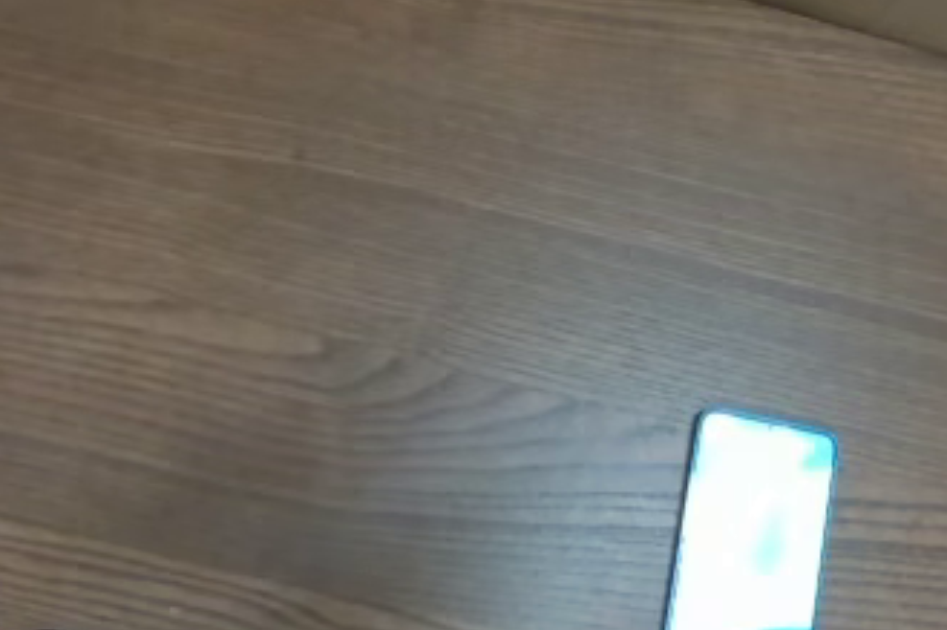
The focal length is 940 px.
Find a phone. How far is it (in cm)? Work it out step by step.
Location: (764, 458)
Edges: (675, 565), (817, 587)
Apparent size = sqrt((817 - 675)^2 + (587 - 565)^2) = 144 px
Actual size ≈ 7.4 cm
Depth = focal length * actual size / apparent size = 940 * 7.4 / 144 = 48.3 cm
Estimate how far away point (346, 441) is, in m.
0.47
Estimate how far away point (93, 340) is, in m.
0.46
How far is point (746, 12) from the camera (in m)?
0.54
